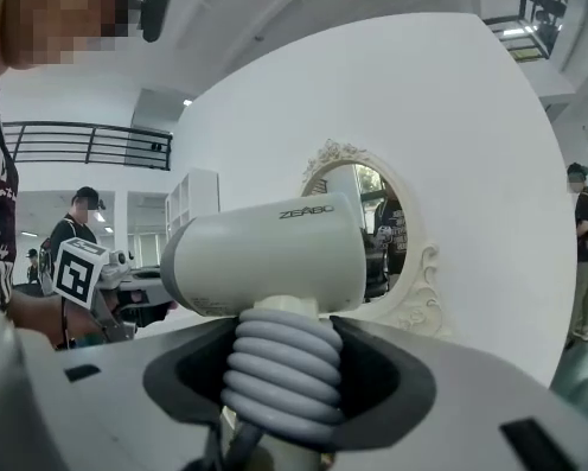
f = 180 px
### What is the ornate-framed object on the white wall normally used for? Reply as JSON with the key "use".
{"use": "looking at one's reflection"}

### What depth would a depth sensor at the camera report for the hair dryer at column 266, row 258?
I'd estimate 91 millimeters.

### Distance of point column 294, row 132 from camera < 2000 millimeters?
Yes.

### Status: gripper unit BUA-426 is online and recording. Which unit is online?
Unit BUA-426

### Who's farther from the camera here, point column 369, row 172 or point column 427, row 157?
Point column 369, row 172.

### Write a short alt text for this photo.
A gripper's view of a pale appliance in a bright white room, with people in the background.

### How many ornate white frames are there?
There is one ornate white frame.

